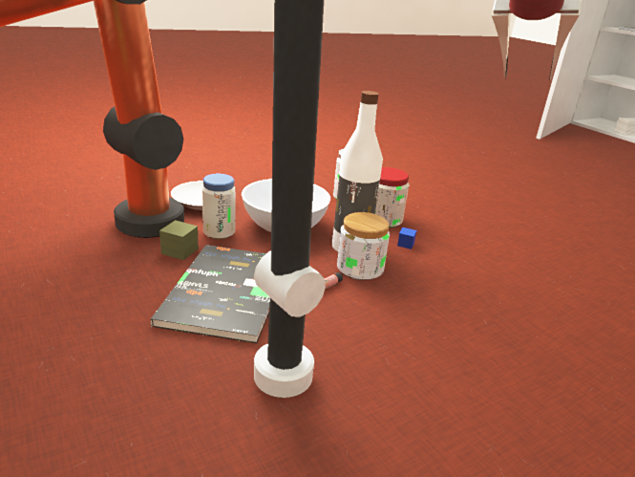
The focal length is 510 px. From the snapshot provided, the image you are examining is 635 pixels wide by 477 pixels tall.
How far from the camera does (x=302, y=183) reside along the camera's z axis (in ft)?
1.736

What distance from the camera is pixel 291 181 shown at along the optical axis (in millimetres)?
526

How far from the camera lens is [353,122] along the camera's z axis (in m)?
1.851

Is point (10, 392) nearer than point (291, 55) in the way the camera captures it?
No

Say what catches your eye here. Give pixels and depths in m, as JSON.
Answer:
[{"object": "jar", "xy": [219, 205], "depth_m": 0.964}, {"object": "block", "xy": [179, 240], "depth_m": 0.909}, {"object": "book", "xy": [217, 297], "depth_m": 0.807}]

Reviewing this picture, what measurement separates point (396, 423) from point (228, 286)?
353 mm

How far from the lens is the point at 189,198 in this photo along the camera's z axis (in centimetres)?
115.1

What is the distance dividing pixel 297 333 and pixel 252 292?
220 millimetres

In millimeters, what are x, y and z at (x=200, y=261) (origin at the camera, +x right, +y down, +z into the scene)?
(-204, 40, 898)

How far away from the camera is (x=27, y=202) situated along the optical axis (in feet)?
3.543

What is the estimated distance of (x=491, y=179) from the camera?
4.718 ft

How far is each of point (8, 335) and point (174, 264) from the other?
0.275 m

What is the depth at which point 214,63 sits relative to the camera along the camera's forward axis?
2.650m

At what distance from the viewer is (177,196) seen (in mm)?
1127

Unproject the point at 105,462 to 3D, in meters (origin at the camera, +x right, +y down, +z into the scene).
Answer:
(-0.225, 0.237, 0.551)

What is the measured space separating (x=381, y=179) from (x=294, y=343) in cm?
52.3
